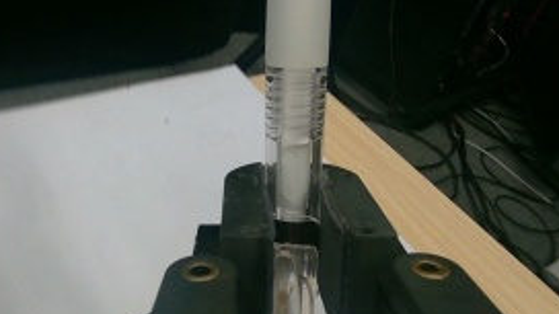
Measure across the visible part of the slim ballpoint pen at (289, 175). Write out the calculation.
Physical size ≈ 1.1 cm
Endpoints: (267, 175), (320, 177)
Apparent size = √((320 − 267)² + (177 − 175)²) = 53 px
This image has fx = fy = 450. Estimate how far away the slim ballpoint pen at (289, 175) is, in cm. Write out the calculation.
Distance from the camera = focal length × physical size / apparent size = 450 × 1.1 / 53 = 9.3 cm
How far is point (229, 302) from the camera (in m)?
0.063
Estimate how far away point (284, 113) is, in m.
0.091
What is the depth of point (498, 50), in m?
1.672
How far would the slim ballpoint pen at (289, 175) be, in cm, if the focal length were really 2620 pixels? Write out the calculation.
Distance from the camera = focal length × physical size / apparent size = 2620 × 1.1 / 53 = 54.4 cm
